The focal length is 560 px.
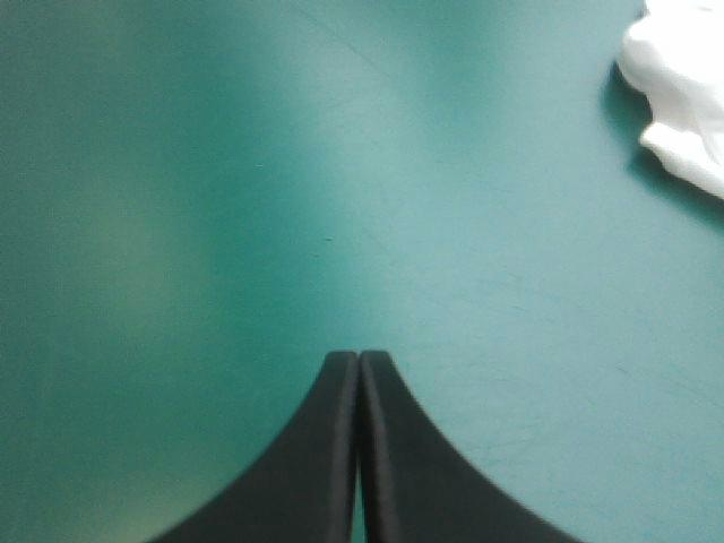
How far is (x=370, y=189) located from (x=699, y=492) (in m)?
0.227

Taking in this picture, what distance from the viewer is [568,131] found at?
34.6 centimetres

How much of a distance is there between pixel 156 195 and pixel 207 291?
3.06 inches

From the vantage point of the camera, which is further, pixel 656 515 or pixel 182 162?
pixel 182 162

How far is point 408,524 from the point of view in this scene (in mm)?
61

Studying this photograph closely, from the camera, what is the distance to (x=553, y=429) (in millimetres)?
276

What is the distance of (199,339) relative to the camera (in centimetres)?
31.4

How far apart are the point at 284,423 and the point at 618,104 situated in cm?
27.6

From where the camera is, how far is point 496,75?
14.58 inches

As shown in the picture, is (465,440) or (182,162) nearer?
(465,440)

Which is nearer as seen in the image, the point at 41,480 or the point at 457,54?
the point at 41,480

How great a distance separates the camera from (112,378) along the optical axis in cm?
30.9

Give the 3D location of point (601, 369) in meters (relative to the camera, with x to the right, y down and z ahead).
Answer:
(0.124, 0.064, 0.286)

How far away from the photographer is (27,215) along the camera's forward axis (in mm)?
360

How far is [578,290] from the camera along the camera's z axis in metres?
0.303

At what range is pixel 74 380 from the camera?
31.1cm

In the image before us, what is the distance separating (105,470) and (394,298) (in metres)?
0.174

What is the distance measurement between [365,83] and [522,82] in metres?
0.102

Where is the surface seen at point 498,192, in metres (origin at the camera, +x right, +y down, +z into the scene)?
(0.084, -0.030, 0.334)

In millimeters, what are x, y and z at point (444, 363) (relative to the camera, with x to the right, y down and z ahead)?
(46, 63, 295)

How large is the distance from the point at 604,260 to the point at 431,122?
0.440ft
